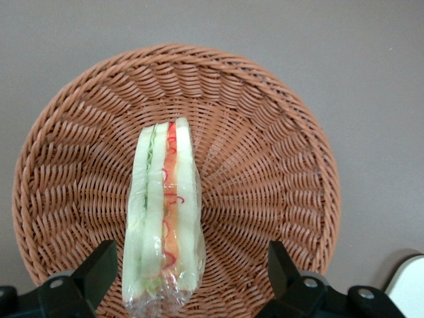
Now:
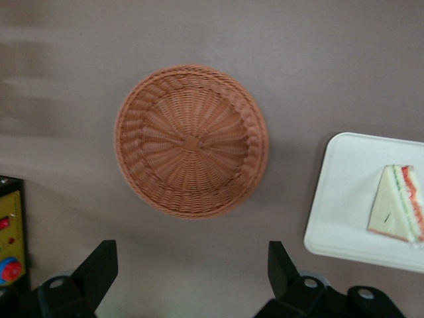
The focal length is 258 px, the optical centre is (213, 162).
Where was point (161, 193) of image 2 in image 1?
hidden
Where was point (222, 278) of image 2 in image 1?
out of view
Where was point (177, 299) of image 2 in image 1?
out of view
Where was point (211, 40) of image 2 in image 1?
[274, 37]
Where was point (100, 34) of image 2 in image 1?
out of view
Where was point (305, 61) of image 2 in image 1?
[405, 127]
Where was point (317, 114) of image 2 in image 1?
[396, 215]
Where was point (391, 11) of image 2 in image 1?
out of view
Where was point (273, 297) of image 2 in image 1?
on the gripper
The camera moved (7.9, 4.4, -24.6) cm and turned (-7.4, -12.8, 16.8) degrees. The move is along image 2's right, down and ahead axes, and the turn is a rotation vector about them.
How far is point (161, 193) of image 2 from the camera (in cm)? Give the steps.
Same point in image 1: hidden, so can't triangulate
Depth by eye ≈ 53.7 cm
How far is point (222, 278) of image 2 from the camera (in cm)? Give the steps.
Same point in image 1: out of view, so can't triangulate
Depth by eye ≈ 60.7 cm
